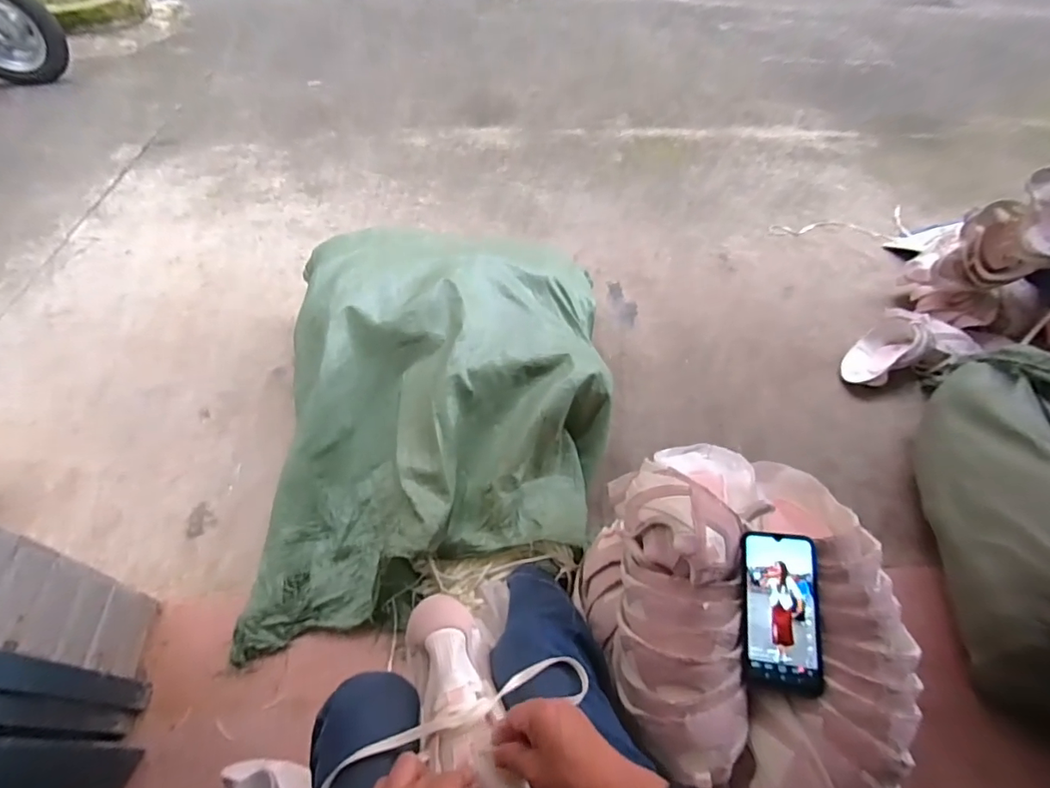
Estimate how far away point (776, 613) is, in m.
0.554
